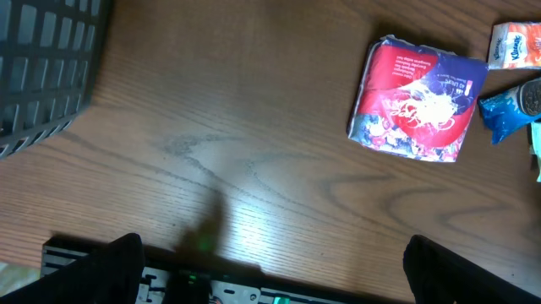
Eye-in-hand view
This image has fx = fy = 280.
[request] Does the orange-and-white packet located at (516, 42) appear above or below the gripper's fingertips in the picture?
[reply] above
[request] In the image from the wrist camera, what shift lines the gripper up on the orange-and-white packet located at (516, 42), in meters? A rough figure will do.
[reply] 0.29 m to the right, 0.05 m up
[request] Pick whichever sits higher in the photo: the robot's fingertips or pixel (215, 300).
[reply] the robot's fingertips
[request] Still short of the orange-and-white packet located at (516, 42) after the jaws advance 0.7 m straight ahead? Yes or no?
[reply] no
